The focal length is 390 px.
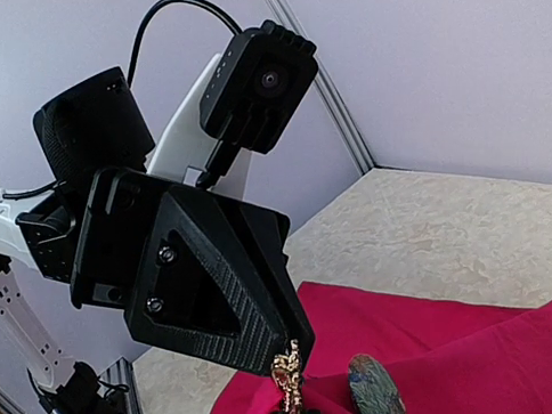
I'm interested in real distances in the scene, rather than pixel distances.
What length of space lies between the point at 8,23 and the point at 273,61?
0.752 m

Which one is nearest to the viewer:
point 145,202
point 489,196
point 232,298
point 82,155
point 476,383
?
point 232,298

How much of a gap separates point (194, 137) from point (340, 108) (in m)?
0.777

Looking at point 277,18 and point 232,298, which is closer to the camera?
point 232,298

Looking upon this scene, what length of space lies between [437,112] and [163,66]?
1.762 ft

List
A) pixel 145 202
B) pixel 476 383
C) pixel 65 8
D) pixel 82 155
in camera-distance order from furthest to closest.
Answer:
pixel 65 8
pixel 476 383
pixel 82 155
pixel 145 202

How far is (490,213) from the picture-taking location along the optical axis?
1.747 feet

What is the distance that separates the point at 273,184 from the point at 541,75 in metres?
0.588

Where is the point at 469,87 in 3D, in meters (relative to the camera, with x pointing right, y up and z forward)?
(0.314, 0.199, 0.562)

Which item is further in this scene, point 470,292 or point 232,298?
point 470,292

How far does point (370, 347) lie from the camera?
446mm

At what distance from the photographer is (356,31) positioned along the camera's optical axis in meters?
0.698

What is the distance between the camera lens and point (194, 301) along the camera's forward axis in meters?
0.147

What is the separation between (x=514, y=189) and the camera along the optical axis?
543mm

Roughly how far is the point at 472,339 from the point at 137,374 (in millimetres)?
600

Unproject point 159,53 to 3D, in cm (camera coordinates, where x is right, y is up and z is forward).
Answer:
(-23.6, 31.1, 72.1)

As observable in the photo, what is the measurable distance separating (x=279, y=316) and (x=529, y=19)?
52.3cm

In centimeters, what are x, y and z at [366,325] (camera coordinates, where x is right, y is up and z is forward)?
(11.8, -15.4, 47.9)

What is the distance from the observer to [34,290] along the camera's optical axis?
2.213 ft

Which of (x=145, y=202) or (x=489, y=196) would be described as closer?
(x=145, y=202)

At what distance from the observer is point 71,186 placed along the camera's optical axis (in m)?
0.221

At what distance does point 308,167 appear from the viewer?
90.3cm

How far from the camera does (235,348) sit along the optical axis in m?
0.114
